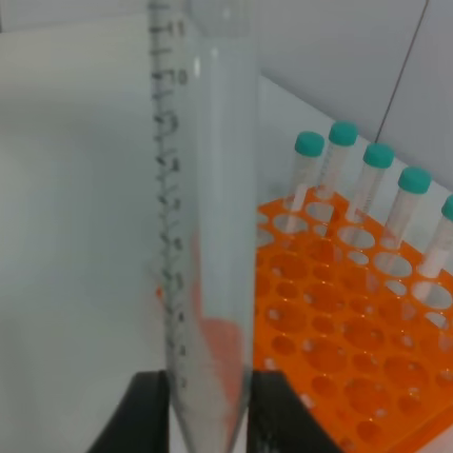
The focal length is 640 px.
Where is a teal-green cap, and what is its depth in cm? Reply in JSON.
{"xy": [310, 142], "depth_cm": 46.3}
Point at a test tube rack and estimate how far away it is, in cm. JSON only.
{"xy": [388, 366], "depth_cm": 38.9}
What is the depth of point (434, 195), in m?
0.644
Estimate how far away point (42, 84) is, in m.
0.714
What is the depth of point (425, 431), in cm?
39.4
